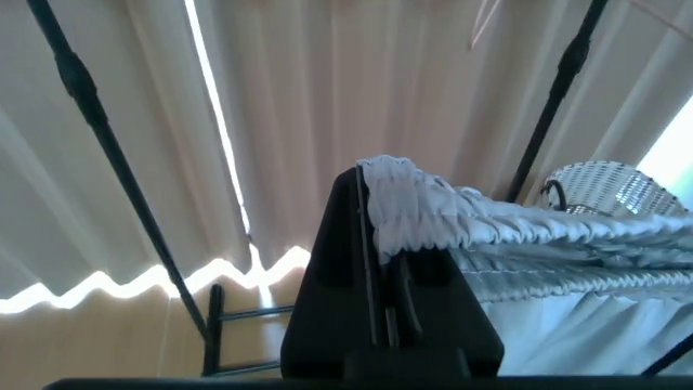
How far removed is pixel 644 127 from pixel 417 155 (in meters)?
0.79

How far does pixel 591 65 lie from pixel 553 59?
0.13 meters

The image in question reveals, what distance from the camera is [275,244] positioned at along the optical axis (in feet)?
4.03

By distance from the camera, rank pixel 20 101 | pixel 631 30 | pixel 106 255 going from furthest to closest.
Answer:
pixel 106 255 → pixel 631 30 → pixel 20 101

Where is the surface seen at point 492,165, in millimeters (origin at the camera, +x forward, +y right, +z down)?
(1134, 487, -102)

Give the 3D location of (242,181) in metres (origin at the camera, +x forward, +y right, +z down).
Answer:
(1.020, -0.289, -0.044)

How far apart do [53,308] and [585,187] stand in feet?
5.46

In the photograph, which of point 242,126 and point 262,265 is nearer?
point 242,126

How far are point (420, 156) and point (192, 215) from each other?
0.71m

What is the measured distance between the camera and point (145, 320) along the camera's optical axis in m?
1.10

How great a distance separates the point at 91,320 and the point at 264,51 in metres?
0.99

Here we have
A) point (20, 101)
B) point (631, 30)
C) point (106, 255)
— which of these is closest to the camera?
point (20, 101)

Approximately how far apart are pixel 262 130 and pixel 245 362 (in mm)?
670

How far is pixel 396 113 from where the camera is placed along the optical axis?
95.3 cm

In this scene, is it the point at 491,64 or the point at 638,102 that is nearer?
the point at 491,64

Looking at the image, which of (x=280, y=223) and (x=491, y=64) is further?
(x=280, y=223)

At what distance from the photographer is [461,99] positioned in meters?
0.94

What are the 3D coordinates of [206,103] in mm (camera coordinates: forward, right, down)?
(845, -326, -225)

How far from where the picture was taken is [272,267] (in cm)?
125.3

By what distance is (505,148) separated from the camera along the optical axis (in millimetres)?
1099

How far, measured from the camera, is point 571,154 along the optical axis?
1.17 metres

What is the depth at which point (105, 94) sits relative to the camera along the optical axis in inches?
30.10

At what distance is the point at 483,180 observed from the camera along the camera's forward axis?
1.17m
